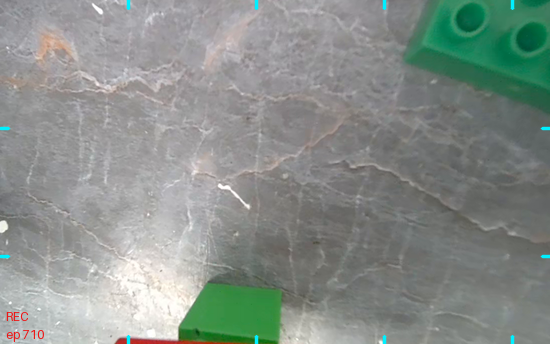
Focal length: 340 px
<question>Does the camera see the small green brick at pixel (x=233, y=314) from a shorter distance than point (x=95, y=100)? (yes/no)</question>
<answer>yes</answer>
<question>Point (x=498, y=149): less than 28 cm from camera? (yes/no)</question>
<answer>yes</answer>
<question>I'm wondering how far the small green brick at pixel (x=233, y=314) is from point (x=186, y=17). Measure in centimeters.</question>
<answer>10.7</answer>
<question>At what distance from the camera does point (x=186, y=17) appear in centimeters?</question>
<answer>13.4</answer>
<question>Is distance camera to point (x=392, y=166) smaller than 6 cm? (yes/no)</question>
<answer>no</answer>
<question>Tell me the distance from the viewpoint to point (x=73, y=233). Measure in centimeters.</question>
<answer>13.9</answer>
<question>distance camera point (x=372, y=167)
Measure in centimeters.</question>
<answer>13.4</answer>
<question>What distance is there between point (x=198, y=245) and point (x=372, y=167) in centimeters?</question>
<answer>7.3</answer>
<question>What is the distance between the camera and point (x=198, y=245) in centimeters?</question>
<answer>13.7</answer>
